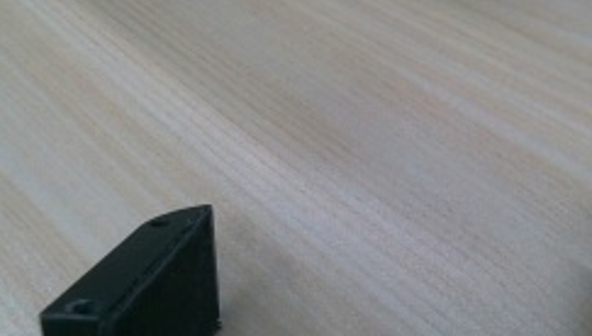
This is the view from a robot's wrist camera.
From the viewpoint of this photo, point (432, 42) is 0.137 metres away.
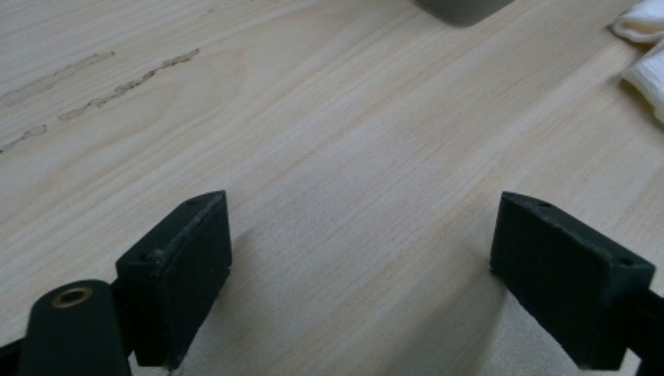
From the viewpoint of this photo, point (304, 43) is 0.151 metres away.
